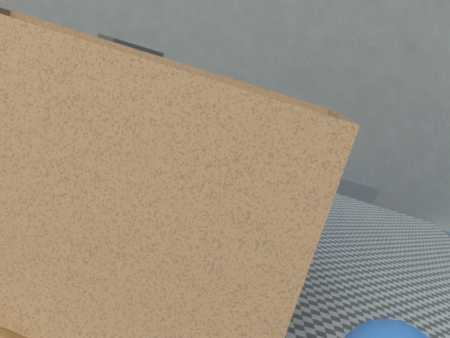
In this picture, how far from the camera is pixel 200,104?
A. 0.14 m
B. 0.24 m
B.
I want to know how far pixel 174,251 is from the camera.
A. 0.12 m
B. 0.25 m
B.
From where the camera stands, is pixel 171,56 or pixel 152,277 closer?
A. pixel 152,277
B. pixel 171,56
A.
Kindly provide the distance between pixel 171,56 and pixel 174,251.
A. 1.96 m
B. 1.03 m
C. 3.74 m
C.
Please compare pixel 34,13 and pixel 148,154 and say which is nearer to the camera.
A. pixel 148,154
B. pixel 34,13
A.
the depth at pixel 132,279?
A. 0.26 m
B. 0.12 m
A.
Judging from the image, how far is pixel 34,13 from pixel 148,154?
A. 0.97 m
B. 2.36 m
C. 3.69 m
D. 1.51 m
C.
